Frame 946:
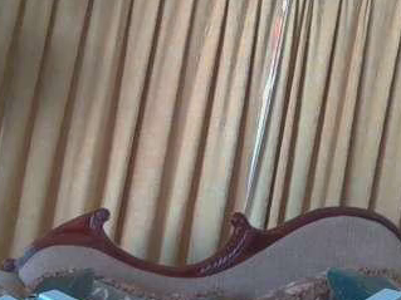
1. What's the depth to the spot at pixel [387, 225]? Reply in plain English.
2.1 m or so.
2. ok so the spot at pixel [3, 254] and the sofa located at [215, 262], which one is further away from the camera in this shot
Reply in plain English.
Farther: the spot at pixel [3, 254]
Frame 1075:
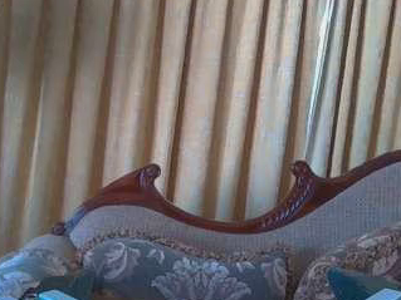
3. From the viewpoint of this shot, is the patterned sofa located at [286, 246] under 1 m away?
No.
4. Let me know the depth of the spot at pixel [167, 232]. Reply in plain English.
Somewhere near 1.8 m.
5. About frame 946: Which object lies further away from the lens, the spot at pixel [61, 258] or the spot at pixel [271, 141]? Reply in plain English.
Farther: the spot at pixel [271, 141]
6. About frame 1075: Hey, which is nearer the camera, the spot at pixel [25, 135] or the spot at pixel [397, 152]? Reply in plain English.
It's the spot at pixel [397, 152].
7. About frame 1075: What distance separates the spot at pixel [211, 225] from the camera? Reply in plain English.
It's roughly 1.9 m from the lens.
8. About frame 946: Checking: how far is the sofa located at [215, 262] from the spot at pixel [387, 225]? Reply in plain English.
Straight line: 0.8 m.
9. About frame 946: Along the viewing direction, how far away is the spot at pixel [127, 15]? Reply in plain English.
Depth: 2.6 m.
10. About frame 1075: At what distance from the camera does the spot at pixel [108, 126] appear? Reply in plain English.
About 2.4 m.
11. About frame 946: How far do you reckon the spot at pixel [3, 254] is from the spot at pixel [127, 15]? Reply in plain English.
Around 1.4 m, point to point.
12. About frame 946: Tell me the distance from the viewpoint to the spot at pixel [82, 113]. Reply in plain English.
About 2.5 m.
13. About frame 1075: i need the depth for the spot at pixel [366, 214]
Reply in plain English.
Maybe 1.8 m.
